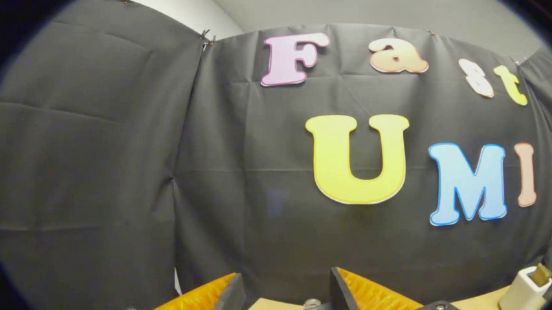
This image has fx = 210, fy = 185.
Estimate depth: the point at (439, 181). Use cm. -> Maybe 51.8 centimetres.
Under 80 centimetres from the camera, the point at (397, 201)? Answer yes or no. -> yes
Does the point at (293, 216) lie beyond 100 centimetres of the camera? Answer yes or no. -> no
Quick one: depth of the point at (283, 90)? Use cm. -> Its depth is about 77.4 centimetres.
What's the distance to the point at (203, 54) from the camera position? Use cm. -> About 98.5 centimetres from the camera.
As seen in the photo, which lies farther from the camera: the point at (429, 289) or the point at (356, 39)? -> The point at (356, 39) is the farther one.
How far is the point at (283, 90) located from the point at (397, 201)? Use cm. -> My estimate is 61.4 centimetres.
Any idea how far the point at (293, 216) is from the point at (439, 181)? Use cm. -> It's about 51.4 centimetres.
